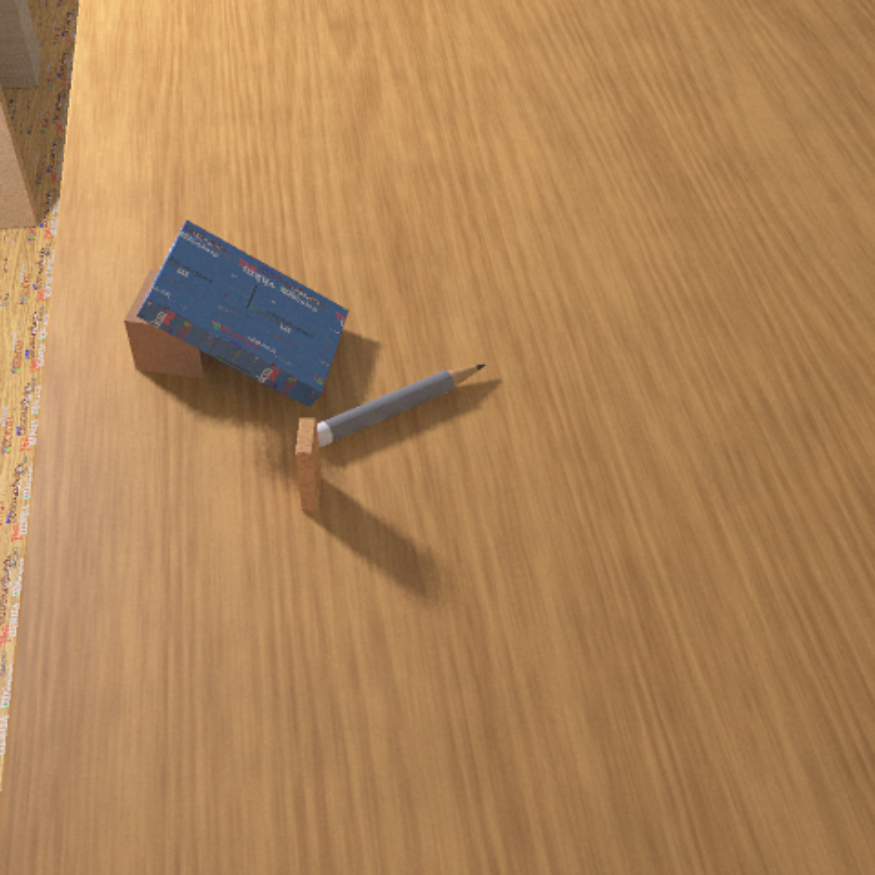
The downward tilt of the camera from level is 48 degrees.
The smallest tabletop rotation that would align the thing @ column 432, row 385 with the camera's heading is 57 degrees.
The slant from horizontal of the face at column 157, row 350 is 90 degrees.
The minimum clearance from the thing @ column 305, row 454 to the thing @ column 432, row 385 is 18 millimetres.
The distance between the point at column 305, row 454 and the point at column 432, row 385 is 120 millimetres.
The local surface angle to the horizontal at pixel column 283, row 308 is 30 degrees.
